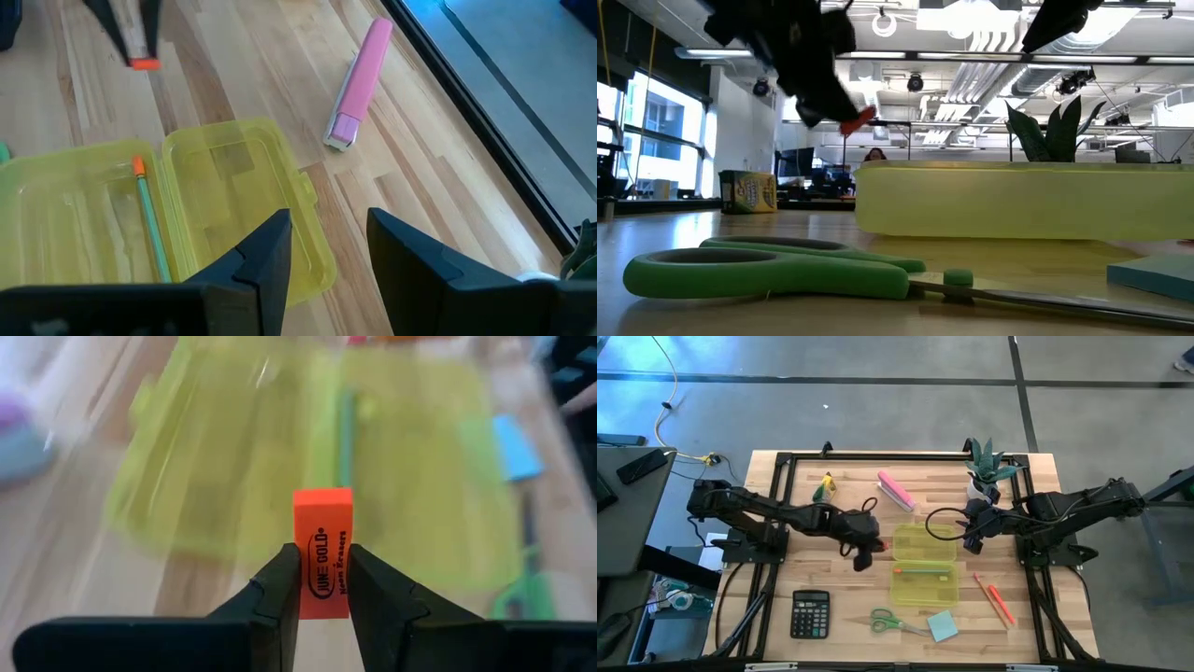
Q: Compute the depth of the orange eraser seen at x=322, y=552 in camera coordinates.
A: Relative to the camera, the orange eraser seen at x=322, y=552 sits at a depth of 0.100 meters.
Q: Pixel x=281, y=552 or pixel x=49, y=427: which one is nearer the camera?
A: Of pixel x=281, y=552 and pixel x=49, y=427, the lower depth value goes to pixel x=281, y=552.
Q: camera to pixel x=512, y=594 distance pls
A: Looking through the camera, pixel x=512, y=594 is about 0.244 meters away.
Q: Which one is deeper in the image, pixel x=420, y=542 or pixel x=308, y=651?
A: Of pixel x=308, y=651 and pixel x=420, y=542, the one sitting further away is pixel x=420, y=542.
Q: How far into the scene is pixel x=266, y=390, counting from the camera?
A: Measured from the camera, pixel x=266, y=390 is 0.288 meters away.
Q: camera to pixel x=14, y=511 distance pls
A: Pixel x=14, y=511 is at a depth of 0.196 meters.
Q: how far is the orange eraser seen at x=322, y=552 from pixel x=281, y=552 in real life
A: From pixel x=281, y=552 to the orange eraser seen at x=322, y=552 it is 0.014 meters.
